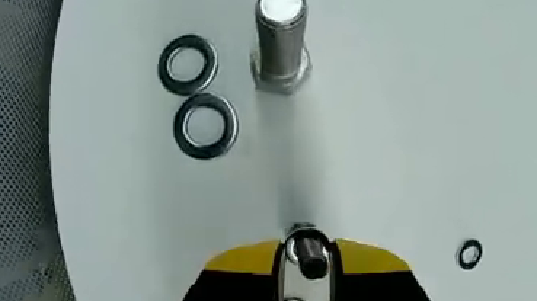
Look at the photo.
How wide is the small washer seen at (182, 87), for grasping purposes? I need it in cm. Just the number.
3.5
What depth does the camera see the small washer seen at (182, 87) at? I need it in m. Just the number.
0.164
